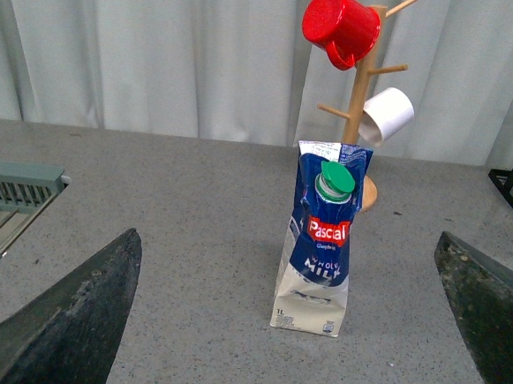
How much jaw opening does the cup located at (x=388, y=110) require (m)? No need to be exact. 0.08m
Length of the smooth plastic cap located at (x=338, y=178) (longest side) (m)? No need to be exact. 0.03m
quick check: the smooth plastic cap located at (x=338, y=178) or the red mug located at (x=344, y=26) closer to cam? The smooth plastic cap
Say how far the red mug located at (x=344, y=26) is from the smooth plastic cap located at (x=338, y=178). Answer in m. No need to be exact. 0.21m
